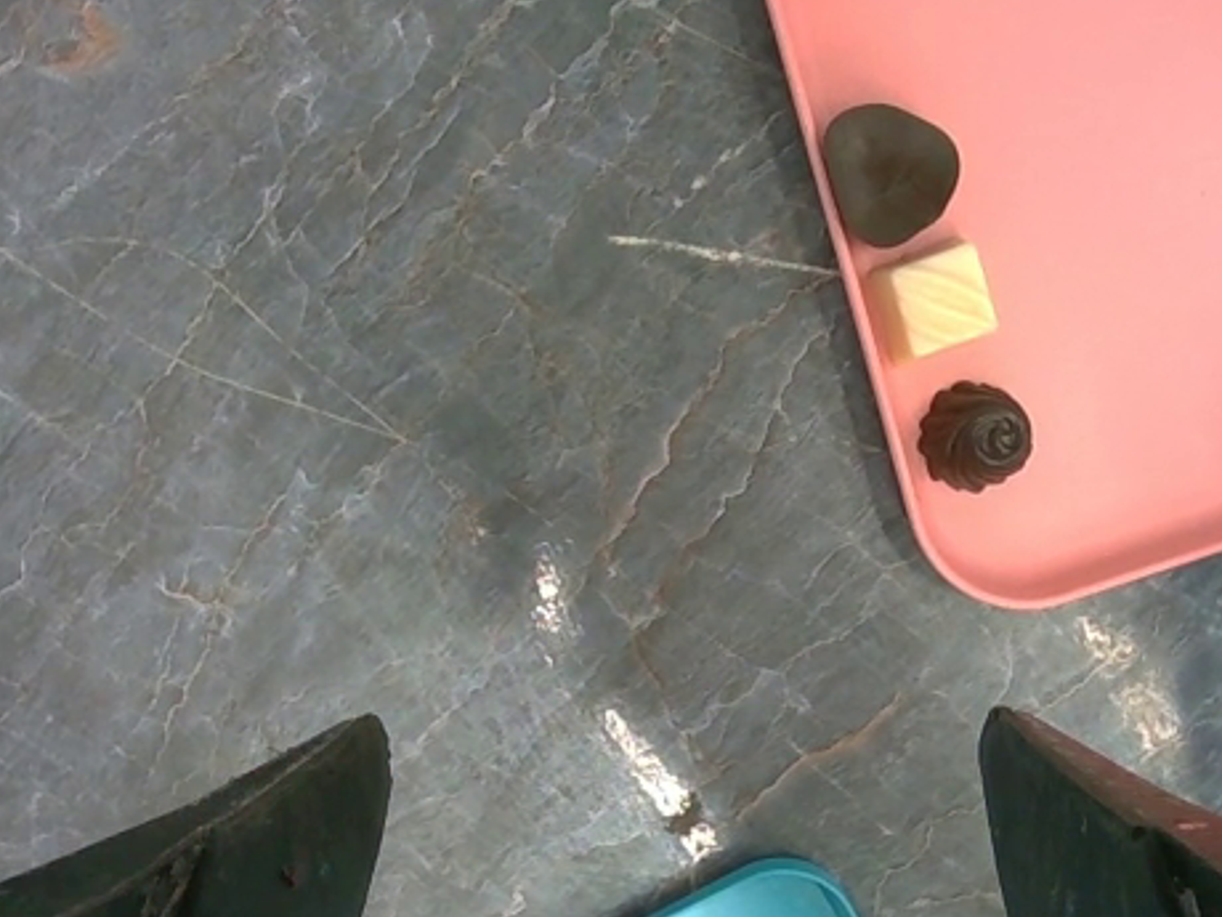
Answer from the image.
Q: quick one: does the smooth pink tray at pixel [1212, 232] move right or left to get to the dark dome at pixel [891, 171]?
A: left
Q: right or left: where does the smooth pink tray at pixel [1212, 232] have to go to get to the dark ridged swirl at pixel [976, 434]?
A: left
Q: width of the cream cube at pixel [933, 301] less than 2 in?
A: yes
Q: To bring the cream cube at pixel [933, 301] to the smooth pink tray at pixel [1212, 232], is the motion to the right or to the left in the image?
A: right
Q: Is the dark dome at pixel [891, 171] too wide relative to a 2.5 in gripper opening?
A: no
Q: In the image, going from the dark ridged swirl at pixel [976, 434] to the dark dome at pixel [891, 171], is the direction up or down?
A: up
Q: With respect to the picture, does the smooth pink tray at pixel [1212, 232] head down or up to reach the dark ridged swirl at pixel [976, 434]?
A: down
Q: Is the dark ridged swirl at pixel [976, 434] too wide for a 0.45 in grip?
A: yes
